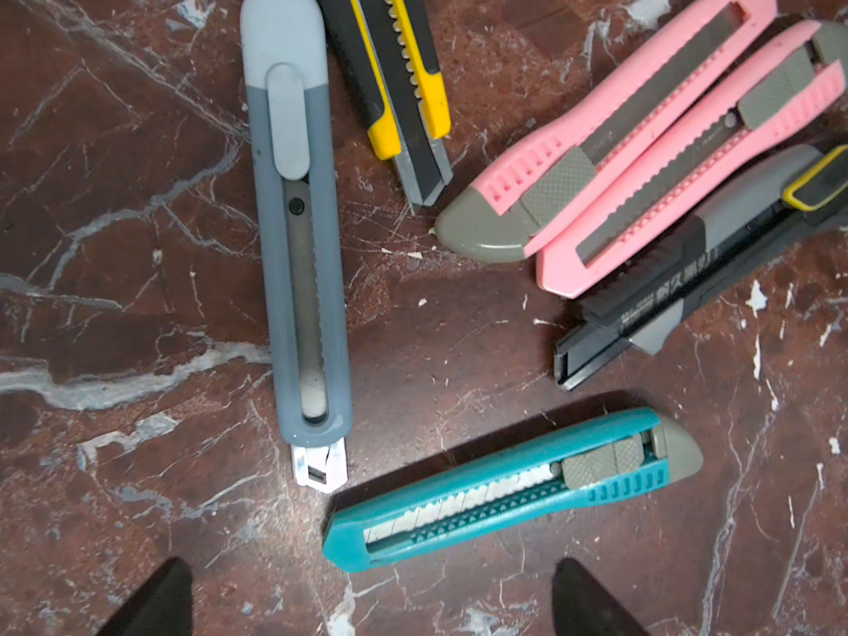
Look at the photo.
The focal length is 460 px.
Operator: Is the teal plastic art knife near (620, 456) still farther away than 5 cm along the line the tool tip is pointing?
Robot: yes
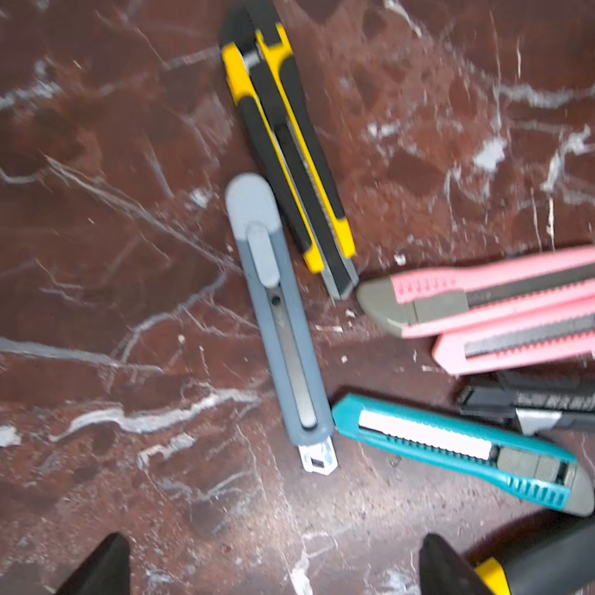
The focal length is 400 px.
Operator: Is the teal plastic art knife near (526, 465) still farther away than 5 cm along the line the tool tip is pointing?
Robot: yes
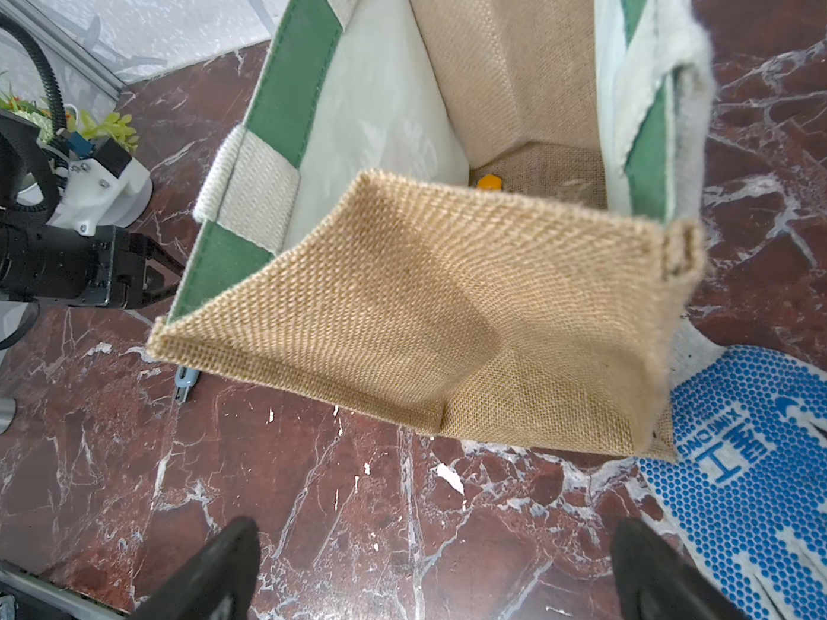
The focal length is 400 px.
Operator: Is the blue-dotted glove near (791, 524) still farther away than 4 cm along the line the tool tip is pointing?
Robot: yes
